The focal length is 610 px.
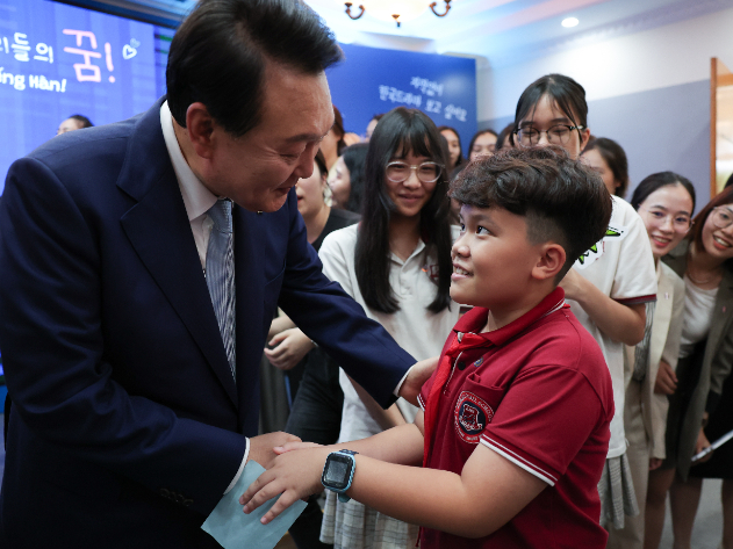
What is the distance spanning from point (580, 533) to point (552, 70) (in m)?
7.13

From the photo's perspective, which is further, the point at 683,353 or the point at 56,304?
the point at 683,353

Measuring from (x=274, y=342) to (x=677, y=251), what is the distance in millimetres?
1778

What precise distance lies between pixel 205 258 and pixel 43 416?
370 mm

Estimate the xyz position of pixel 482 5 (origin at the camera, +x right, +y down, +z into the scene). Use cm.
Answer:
(133, -309, 697)

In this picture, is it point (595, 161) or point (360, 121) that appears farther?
point (360, 121)

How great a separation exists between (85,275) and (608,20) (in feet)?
22.8

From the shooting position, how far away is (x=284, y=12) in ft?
3.09

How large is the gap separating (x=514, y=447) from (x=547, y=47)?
7.17 m

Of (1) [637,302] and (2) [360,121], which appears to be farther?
(2) [360,121]

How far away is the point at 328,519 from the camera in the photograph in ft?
5.06

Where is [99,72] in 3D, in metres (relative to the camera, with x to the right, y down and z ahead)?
(-2.31, -1.74, 5.22)

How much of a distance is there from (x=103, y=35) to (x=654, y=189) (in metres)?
4.68

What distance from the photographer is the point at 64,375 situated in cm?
90

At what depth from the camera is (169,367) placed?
1.01 m

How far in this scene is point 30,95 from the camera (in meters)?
4.87

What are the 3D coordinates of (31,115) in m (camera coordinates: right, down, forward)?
(-2.71, -1.29, 4.89)

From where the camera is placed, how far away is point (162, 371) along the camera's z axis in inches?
39.6

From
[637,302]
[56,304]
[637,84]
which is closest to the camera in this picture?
[56,304]

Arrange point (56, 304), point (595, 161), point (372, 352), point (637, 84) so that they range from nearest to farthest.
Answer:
point (56, 304)
point (372, 352)
point (595, 161)
point (637, 84)

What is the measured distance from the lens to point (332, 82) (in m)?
6.16

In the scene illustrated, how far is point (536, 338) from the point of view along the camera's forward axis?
102cm

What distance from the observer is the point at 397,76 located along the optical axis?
22.0 ft
